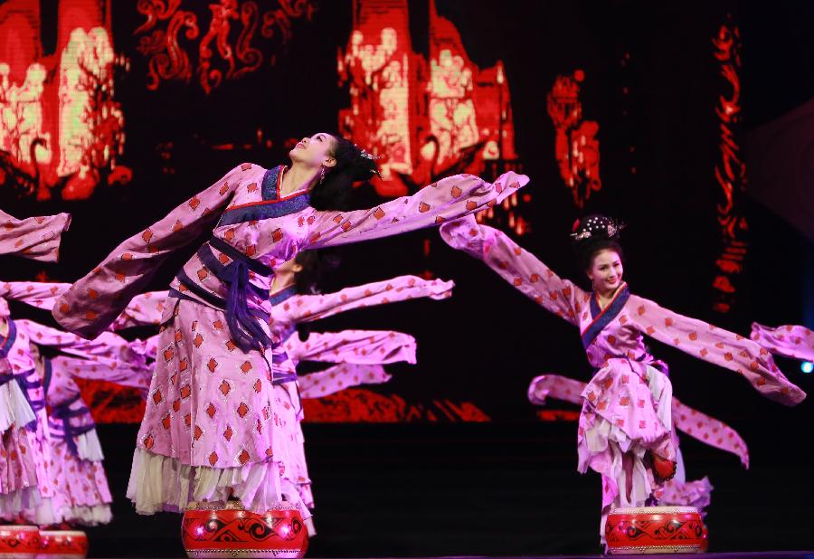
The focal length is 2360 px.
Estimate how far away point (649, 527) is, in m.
7.88
